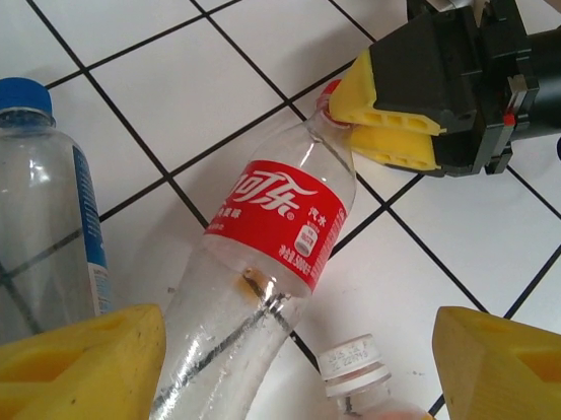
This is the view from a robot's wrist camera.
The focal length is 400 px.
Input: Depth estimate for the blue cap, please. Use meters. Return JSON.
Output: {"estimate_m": 0.21}
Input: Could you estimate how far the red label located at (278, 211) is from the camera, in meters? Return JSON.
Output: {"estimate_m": 0.18}
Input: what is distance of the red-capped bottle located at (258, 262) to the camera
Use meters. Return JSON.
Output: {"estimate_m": 0.18}
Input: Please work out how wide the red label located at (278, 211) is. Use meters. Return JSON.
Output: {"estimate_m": 0.06}
